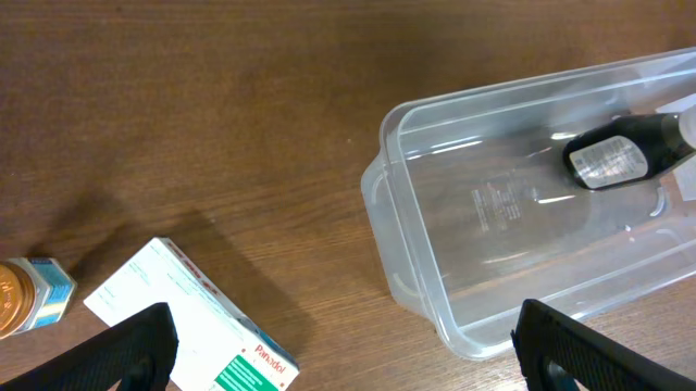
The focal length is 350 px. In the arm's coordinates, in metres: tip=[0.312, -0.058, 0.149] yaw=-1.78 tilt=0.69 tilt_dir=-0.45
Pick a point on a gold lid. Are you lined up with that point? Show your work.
Gold lid: at (26, 295)
Going straight down, the gripper lands at: (303, 291)
Offset right in the image ≈ -0.142 m
Offset up in the image ≈ 0.000 m
Image right, in the arm's axes = (cos(yaw), sin(yaw)) = (cos(-1.78), sin(-1.78)) = (-0.208, -0.978)
Image up, in the arm's axes = (-sin(yaw), cos(yaw)) = (0.978, -0.208)
Move = offset right × image right + offset up × image up = -0.142 × (-0.208, -0.978) + 0.000 × (0.978, -0.208) = (0.030, 0.139) m
Target = tip + move = (0.312, -0.058) + (0.030, 0.139) = (0.342, 0.081) m
Distance to move = √(0.030² + 0.139²) = 0.142 m
Lined up (within 0.02 m)? 0.142 ≥ 0.02, so no
